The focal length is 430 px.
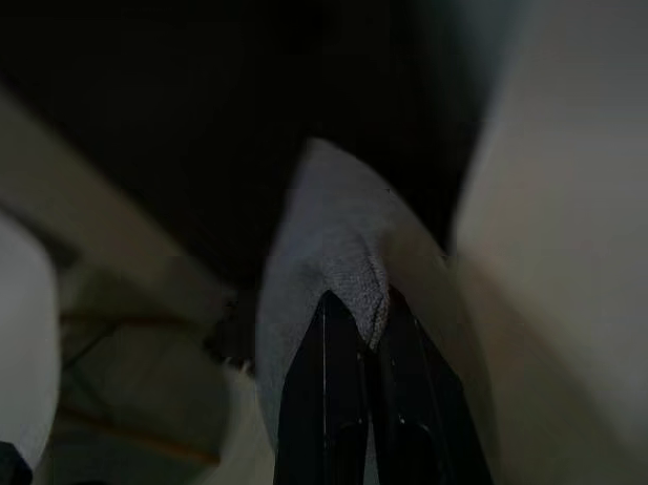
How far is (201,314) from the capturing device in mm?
929

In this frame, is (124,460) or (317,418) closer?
(317,418)

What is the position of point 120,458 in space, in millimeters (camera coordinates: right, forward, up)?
(-409, 857, -433)

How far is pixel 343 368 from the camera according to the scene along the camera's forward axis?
76 millimetres

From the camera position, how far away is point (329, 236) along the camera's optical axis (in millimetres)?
112

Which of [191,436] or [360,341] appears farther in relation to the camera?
[191,436]

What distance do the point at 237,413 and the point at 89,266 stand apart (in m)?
0.43

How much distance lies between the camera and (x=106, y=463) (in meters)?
0.85

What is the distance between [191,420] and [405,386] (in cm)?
93.5

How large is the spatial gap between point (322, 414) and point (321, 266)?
4.1 cm

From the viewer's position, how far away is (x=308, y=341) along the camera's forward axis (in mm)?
83

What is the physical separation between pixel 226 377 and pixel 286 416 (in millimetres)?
922

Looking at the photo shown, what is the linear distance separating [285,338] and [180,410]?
0.87 meters

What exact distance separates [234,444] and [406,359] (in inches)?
36.33

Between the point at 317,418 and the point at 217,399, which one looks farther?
the point at 217,399

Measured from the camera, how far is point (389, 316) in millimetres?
85

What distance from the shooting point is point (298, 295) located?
12.2cm

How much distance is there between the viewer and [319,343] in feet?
0.27

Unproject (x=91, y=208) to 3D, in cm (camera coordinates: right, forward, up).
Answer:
(-44.1, 80.1, 6.5)

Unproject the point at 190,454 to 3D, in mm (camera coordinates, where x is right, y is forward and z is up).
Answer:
(-274, 877, -434)

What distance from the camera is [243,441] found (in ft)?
2.91
